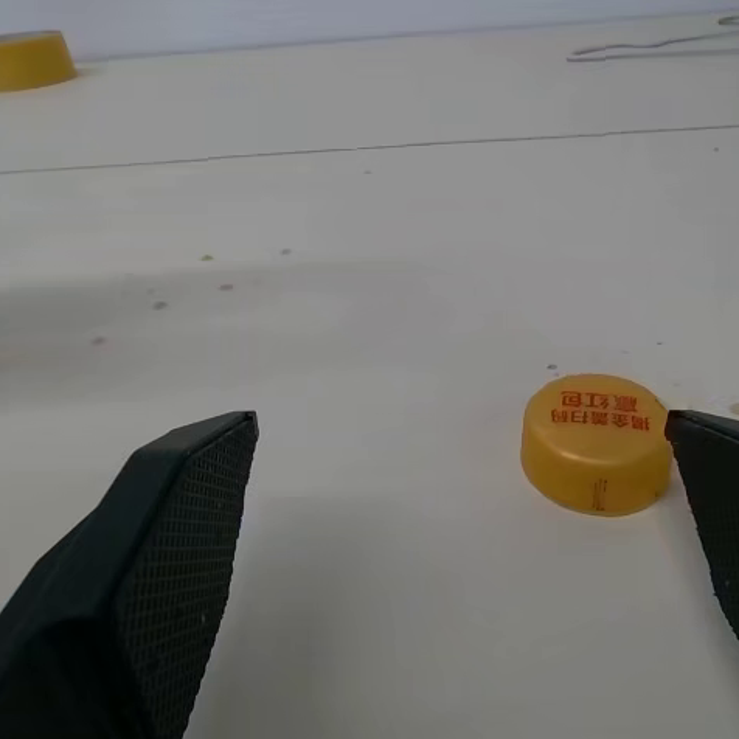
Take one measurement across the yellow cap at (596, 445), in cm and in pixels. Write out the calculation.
Actual size ≈ 3.2 cm
Edge pixels: (596, 374), (596, 514)
Size in pixels = 514 - 374 = 140 px
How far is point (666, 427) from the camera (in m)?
0.104
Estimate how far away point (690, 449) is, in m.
0.095
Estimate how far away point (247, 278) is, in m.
0.209
